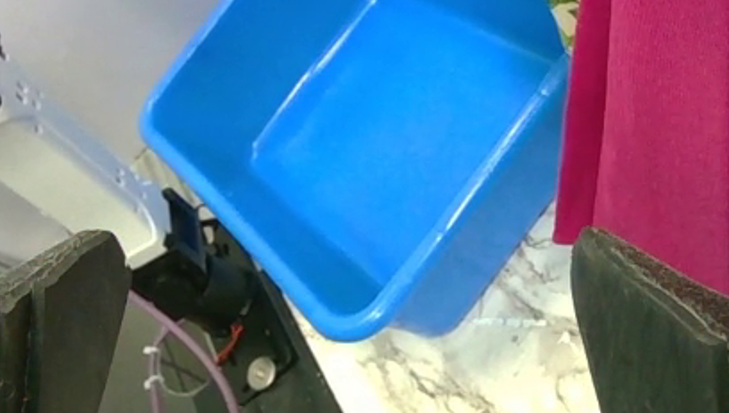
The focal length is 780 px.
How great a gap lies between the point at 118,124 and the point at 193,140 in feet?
0.594

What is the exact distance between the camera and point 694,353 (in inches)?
3.65

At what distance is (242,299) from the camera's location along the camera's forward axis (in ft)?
2.351

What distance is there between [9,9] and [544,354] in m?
0.604

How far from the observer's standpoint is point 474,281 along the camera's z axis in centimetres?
57.9

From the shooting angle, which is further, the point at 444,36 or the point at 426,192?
the point at 444,36

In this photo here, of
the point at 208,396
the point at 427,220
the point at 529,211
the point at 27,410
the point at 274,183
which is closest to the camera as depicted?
the point at 27,410

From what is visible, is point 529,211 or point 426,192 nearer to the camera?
point 529,211

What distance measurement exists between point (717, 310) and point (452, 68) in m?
0.634

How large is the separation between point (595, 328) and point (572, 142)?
190mm

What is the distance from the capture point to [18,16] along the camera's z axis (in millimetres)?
768

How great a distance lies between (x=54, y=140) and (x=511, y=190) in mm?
313

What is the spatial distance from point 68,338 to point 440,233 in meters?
0.384

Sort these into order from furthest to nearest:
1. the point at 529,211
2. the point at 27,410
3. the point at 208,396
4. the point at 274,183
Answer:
the point at 274,183 > the point at 208,396 > the point at 529,211 > the point at 27,410

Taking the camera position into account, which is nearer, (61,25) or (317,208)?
(317,208)

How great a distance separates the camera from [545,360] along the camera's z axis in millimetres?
556

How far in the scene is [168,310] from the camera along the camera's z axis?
671 millimetres

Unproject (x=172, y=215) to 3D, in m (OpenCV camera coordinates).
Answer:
(-0.159, 0.007, 0.647)

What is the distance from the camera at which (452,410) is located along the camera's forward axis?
22.92 inches

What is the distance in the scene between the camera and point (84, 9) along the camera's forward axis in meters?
0.795

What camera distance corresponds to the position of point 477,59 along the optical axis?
0.703 metres

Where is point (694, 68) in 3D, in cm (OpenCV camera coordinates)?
(9.5, -4.0, 22.0)

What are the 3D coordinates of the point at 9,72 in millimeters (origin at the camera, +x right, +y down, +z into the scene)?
(-231, -87, 499)
